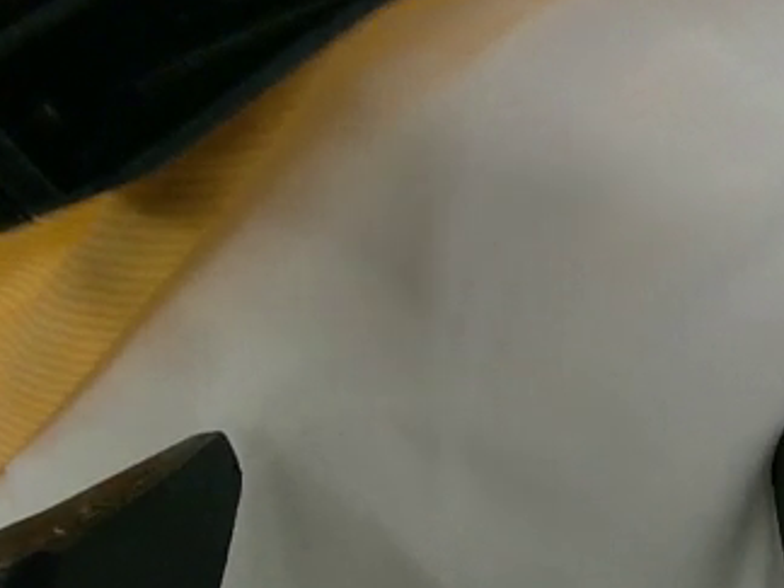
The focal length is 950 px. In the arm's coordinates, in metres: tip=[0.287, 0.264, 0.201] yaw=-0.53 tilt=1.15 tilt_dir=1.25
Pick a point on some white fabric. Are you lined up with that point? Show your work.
White fabric: pixel (557, 369)
Going straight down, the gripper lands at: (502, 439)
Error right in the picture ≈ 0.009 m
Error up in the picture ≈ 0.010 m
Picture right, in the arm's axes = (cos(yaw), sin(yaw)) = (cos(-0.53), sin(-0.53)) = (0.863, -0.506)
Picture up, in the arm's axes = (-sin(yaw), cos(yaw)) = (0.506, 0.863)
Move = error right × picture right + error up × picture up = 0.009 × (0.863, -0.506) + 0.010 × (0.506, 0.863) = (0.013, 0.004) m
Target = tip + move = (0.287, 0.264) + (0.013, 0.004) = (0.300, 0.268) m
Length of the move = √(0.013² + 0.004²) = 0.014 m
Lined up (within 0.02 m)? 0.014 < 0.02, so yes
